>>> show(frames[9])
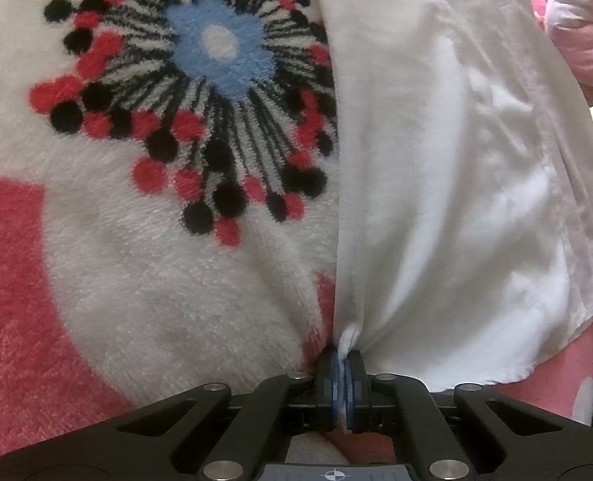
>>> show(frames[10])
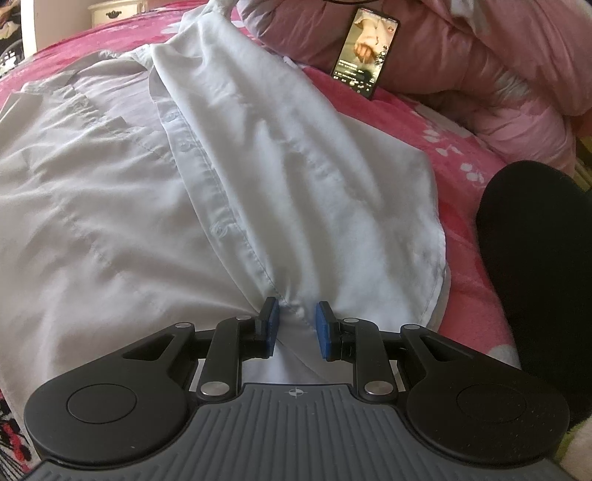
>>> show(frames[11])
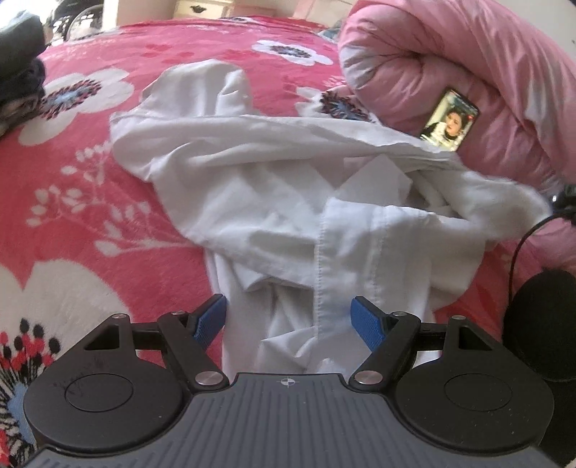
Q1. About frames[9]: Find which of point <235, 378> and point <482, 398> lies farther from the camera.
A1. I'd go with point <235, 378>.

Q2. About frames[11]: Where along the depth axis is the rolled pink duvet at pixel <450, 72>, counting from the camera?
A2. Around 350 mm.

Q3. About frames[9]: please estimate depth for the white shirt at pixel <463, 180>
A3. Its depth is about 174 mm.

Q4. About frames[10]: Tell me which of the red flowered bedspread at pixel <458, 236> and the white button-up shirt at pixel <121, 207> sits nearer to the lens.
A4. The white button-up shirt is the nearer one.

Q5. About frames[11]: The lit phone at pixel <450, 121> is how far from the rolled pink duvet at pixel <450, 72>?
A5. Somewhere around 94 mm.

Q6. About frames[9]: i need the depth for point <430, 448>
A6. Close to 61 mm.

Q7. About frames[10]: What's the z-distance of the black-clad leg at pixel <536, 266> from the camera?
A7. Depth: 172 mm.

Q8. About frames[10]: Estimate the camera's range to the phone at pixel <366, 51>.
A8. I'd estimate 342 mm.

